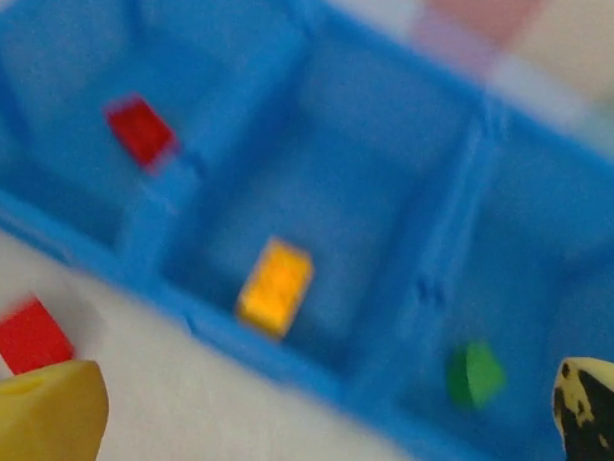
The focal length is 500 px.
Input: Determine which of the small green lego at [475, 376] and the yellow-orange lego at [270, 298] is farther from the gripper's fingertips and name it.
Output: the small green lego
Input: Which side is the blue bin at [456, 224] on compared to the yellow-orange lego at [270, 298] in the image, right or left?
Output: right
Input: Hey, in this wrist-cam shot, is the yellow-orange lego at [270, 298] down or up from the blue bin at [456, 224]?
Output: down
